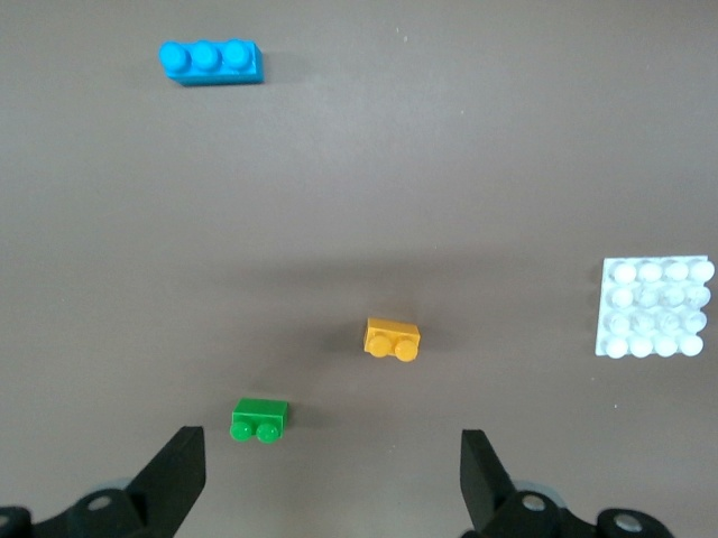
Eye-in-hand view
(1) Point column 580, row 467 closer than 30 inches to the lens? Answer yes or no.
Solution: Yes
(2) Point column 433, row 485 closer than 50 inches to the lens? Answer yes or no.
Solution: Yes
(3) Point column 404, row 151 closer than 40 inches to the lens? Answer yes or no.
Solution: Yes
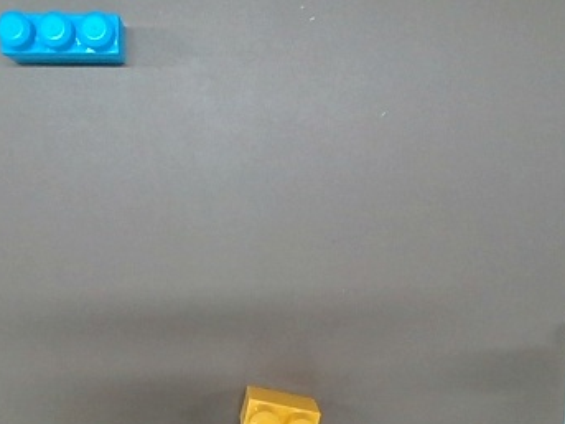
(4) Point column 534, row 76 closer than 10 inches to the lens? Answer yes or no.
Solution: No
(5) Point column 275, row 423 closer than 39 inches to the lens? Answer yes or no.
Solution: Yes
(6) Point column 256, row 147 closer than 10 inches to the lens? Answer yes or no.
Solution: No
